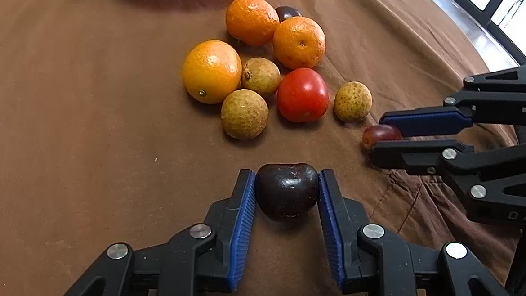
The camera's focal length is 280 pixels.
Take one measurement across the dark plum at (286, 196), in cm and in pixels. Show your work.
True size ~ 2.4 cm
Edges: (286, 164), (287, 218)
Size in the image = sqrt((287 - 286)**2 + (218 - 164)**2) = 54 px
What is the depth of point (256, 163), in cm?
15.0
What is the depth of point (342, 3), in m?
0.29
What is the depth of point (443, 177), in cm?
12.1
